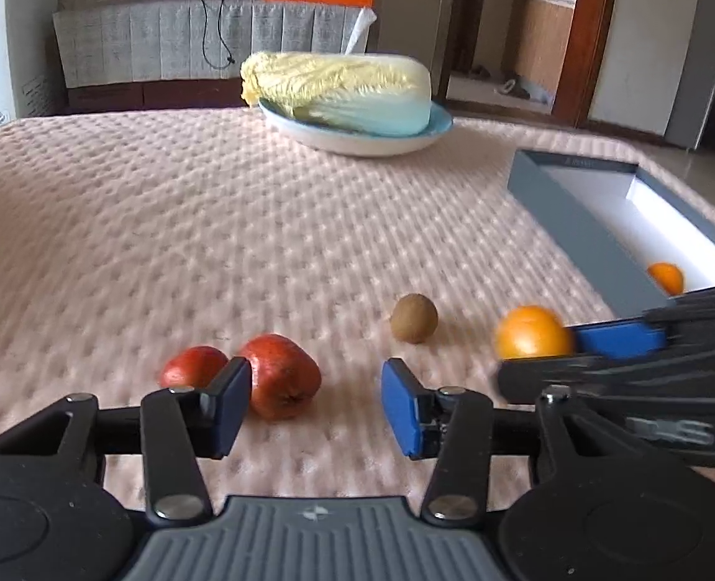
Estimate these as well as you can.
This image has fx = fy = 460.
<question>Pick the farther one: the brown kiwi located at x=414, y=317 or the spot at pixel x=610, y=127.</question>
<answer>Probably the spot at pixel x=610, y=127.</answer>
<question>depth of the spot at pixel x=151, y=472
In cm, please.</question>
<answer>Somewhere near 7 centimeters.</answer>
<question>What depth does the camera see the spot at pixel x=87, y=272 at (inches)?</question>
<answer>That's 10 inches.</answer>
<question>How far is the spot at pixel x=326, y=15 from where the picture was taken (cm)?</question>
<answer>Roughly 149 centimeters from the viewpoint.</answer>
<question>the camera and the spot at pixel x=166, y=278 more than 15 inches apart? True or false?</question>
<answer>False</answer>
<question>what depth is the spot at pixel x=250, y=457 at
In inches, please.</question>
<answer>It's about 7 inches away.</answer>
